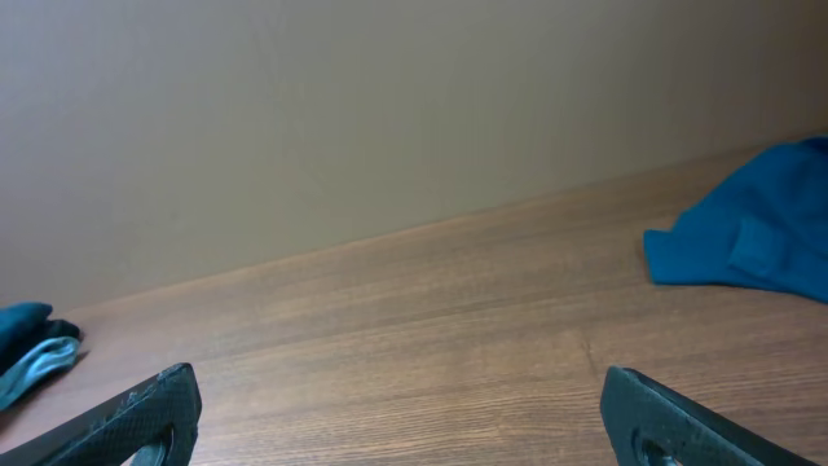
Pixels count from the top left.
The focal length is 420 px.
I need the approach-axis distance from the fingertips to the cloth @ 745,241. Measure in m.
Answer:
The cloth @ 745,241 is 0.260 m ahead.
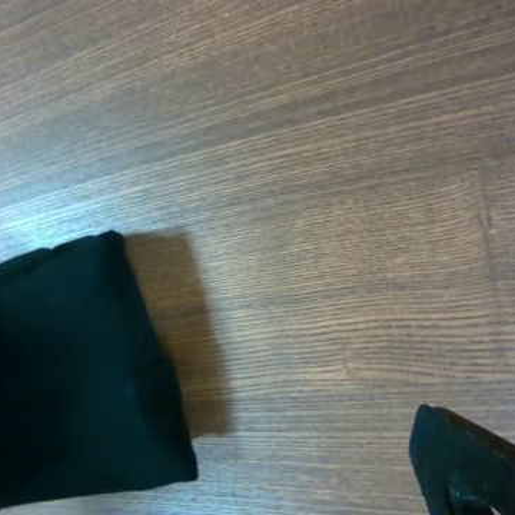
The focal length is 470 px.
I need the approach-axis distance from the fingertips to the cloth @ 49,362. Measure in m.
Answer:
The cloth @ 49,362 is 0.146 m ahead.
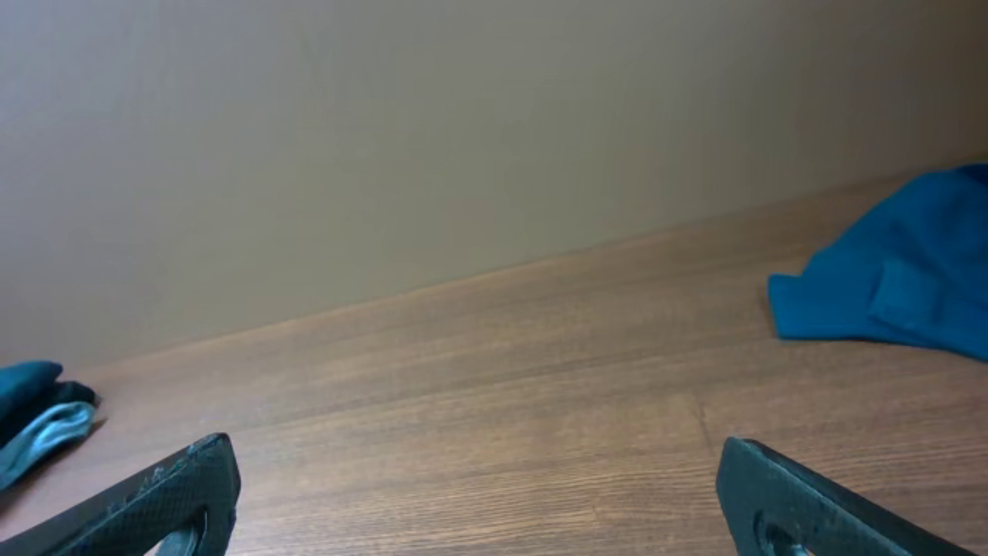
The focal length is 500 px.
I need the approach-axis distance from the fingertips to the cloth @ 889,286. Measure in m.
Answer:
The cloth @ 889,286 is 0.262 m ahead.
